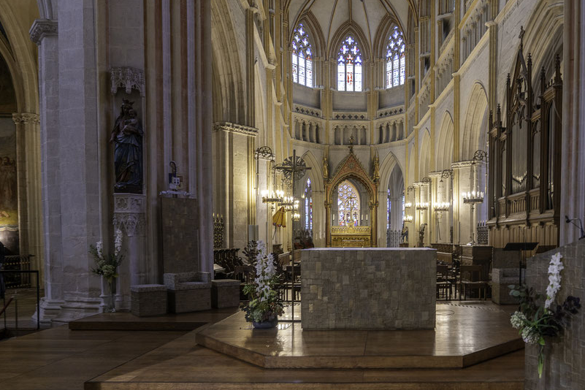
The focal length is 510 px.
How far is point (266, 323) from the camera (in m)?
6.150
